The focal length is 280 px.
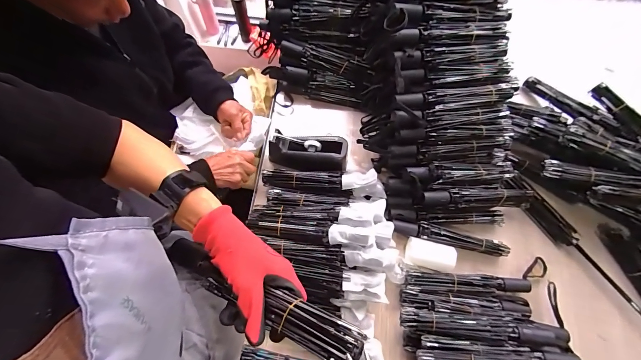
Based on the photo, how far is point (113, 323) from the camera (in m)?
0.187

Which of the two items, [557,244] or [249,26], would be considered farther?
[249,26]

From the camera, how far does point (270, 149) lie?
708mm

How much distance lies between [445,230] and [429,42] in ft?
1.370

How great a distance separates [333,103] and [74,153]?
63.3 centimetres

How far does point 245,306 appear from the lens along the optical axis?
0.947ft

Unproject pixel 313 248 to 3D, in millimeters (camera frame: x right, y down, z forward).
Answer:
(-14, 141, 574)

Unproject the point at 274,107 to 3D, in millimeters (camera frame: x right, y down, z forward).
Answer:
(-136, -212, 820)

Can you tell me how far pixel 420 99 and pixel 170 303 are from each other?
58.7 centimetres

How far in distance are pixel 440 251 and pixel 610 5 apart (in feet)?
3.738

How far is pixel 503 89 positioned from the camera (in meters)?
0.639

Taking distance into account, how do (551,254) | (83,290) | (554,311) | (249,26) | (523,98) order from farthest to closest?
(249,26)
(523,98)
(551,254)
(554,311)
(83,290)

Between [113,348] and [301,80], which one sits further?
[301,80]

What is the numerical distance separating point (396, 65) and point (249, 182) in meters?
0.447

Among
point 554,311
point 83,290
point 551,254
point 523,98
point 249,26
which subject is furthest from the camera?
point 249,26

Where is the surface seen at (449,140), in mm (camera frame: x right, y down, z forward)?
(297, -91, 645)

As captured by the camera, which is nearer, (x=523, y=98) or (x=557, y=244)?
(x=557, y=244)

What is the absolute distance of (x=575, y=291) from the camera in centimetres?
66.5

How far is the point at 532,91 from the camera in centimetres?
82.7

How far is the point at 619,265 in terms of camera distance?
664 millimetres

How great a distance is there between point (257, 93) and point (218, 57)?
80.0cm

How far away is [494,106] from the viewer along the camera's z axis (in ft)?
2.115

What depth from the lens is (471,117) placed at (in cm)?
64.1
